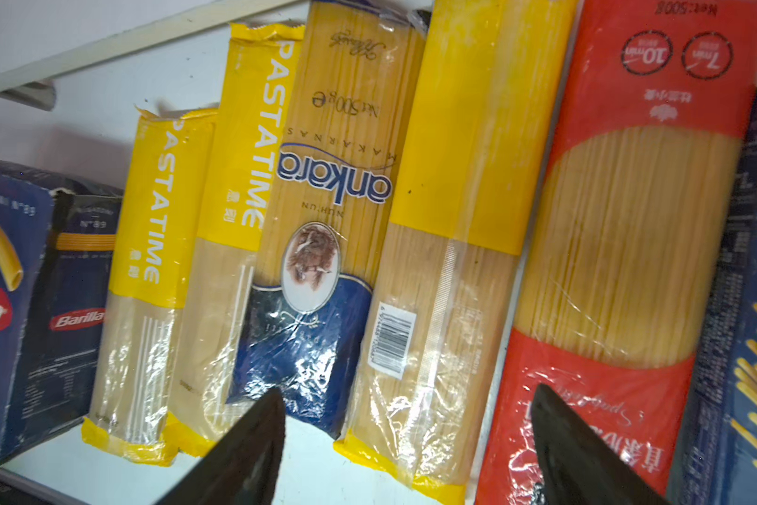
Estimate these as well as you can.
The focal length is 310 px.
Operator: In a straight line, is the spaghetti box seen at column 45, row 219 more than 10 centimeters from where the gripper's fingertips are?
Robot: yes
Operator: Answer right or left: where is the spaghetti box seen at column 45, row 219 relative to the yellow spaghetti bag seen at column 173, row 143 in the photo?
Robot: left
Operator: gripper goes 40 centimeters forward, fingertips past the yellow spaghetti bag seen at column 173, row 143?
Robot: yes
